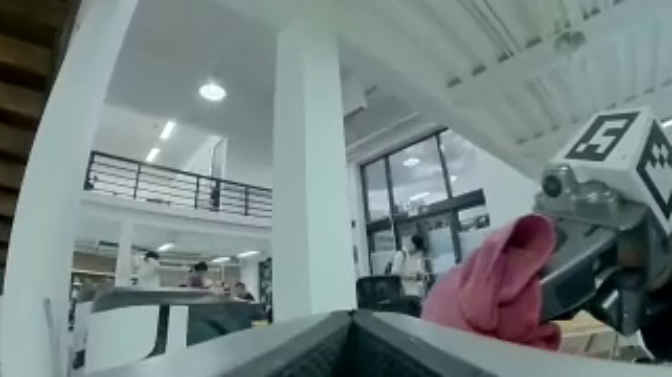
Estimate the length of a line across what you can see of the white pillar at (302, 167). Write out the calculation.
Actual span ≈ 30.2 cm
Edges: (273, 169), (344, 165)
Span in pixels = sqrt((344 - 273)^2 + (169 - 165)^2) = 71 px
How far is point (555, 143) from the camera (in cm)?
377.3
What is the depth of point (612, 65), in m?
2.49
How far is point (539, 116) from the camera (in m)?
3.37
